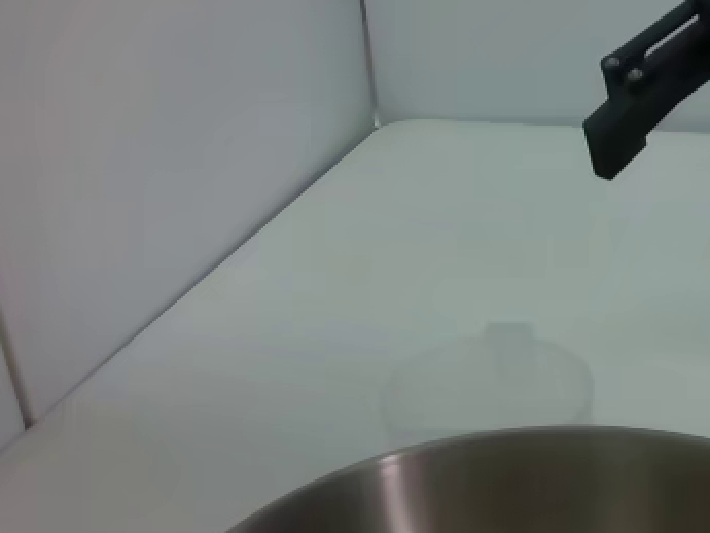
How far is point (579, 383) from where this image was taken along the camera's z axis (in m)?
0.545

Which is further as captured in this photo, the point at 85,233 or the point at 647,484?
the point at 85,233

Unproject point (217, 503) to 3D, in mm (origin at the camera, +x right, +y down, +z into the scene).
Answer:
(-55, 94, 502)

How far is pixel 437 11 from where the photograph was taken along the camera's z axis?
0.843 metres

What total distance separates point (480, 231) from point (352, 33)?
7.84 inches

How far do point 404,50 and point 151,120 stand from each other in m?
0.281

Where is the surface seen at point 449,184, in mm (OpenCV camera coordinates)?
(58, -51, 765)

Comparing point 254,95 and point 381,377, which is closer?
point 381,377

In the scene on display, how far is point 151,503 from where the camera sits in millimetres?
508

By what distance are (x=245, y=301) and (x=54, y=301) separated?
4.36 inches

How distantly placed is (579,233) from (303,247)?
0.154 m

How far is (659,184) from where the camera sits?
0.726m

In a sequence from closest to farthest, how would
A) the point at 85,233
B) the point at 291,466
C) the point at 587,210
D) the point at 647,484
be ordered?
the point at 647,484
the point at 291,466
the point at 85,233
the point at 587,210

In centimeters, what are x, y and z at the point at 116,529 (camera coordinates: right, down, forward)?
(-9.3, 10.3, 49.6)

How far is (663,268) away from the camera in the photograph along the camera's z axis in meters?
0.631

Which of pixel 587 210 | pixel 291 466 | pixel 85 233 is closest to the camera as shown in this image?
pixel 291 466

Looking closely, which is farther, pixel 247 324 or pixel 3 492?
pixel 247 324

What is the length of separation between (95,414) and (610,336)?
0.781 feet

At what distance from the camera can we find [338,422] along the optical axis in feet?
1.782

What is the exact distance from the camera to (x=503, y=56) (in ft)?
2.752

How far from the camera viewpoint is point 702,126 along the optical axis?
0.801 metres

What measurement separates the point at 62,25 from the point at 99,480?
19.8cm

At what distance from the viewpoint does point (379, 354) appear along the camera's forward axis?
591mm
